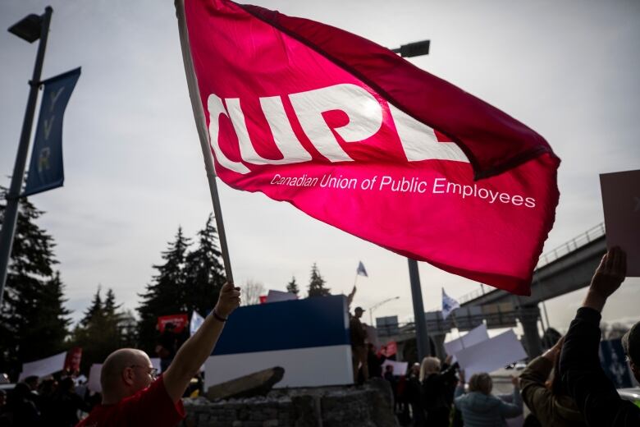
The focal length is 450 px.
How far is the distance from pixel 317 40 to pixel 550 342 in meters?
47.9

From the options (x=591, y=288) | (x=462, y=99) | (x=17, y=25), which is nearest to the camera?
(x=591, y=288)

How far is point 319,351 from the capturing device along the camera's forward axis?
32.4ft

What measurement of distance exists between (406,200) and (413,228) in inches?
9.0

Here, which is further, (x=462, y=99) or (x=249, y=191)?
(x=249, y=191)

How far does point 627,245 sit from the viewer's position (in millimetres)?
2082

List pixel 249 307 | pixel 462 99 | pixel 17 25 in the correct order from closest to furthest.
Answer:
pixel 462 99
pixel 17 25
pixel 249 307

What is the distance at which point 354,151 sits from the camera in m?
3.59

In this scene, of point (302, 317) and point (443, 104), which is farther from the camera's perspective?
point (302, 317)

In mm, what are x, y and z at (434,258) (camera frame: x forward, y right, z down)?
(3018, 769, 301)

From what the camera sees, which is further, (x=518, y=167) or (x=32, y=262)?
(x=32, y=262)

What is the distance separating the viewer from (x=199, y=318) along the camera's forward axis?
15.0 metres

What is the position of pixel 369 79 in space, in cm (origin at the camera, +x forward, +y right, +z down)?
(312, 34, -93)

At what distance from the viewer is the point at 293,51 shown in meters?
3.65

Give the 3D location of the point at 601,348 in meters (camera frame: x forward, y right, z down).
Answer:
(9.03, 5.67, 2.72)

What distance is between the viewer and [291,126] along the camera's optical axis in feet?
12.4

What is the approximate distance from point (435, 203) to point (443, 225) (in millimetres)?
188

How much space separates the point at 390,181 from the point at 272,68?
140 centimetres

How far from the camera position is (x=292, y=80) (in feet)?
12.2

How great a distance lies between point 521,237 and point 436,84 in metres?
1.12

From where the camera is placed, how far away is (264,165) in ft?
12.8

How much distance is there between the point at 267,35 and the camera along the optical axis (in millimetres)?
3729

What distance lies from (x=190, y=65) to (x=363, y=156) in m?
1.45
